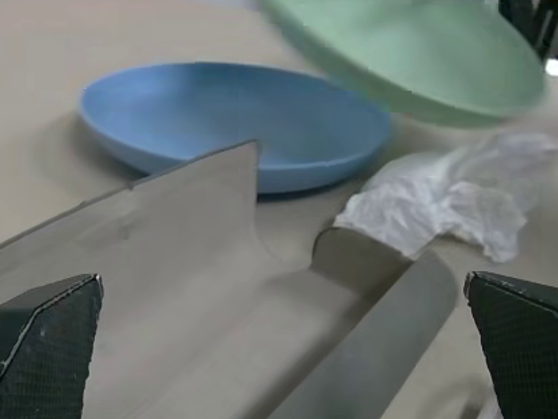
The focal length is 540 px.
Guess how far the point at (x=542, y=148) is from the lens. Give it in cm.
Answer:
26.0 centimeters.
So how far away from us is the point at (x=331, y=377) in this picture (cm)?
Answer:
13.2 centimeters.
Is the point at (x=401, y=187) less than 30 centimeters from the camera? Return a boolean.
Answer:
True
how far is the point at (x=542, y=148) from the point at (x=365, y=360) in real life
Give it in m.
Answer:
0.168 meters.
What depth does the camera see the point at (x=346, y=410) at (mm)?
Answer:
133 millimeters.
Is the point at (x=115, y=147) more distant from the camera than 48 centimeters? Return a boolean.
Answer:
False
